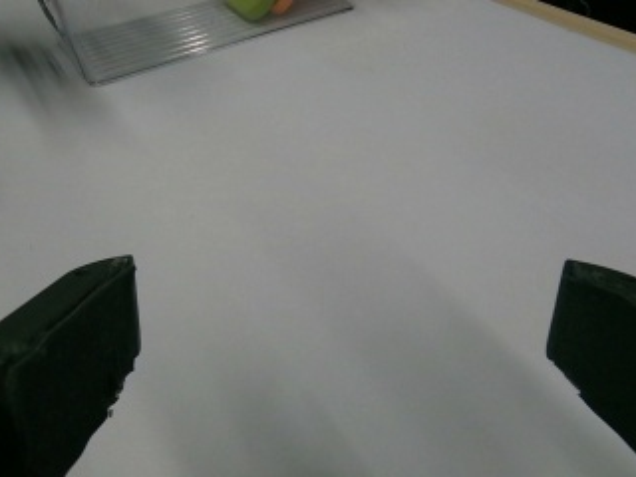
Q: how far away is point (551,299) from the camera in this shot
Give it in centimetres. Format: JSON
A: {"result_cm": 19.5}
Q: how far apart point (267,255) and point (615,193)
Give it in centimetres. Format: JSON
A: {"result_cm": 19.3}
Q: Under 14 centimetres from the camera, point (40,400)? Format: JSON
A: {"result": true}
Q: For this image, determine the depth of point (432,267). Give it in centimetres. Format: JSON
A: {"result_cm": 20.5}
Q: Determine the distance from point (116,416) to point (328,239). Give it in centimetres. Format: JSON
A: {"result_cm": 12.0}
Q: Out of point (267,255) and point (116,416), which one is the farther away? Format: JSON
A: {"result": "point (267,255)"}
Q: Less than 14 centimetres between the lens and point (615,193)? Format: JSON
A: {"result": false}
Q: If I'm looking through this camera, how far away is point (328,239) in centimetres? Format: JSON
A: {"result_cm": 21.6}
